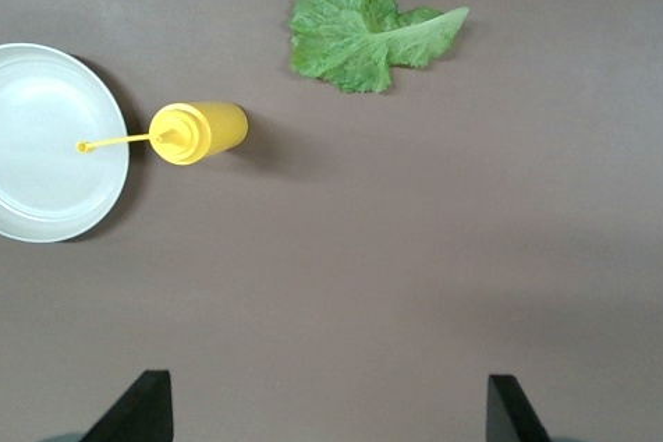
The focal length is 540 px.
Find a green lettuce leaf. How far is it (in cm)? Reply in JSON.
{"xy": [353, 34], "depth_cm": 51.8}
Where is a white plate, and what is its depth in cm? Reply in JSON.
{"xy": [14, 110], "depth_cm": 54.7}
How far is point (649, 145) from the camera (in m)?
0.549
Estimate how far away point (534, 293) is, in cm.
57.6
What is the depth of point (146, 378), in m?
0.143
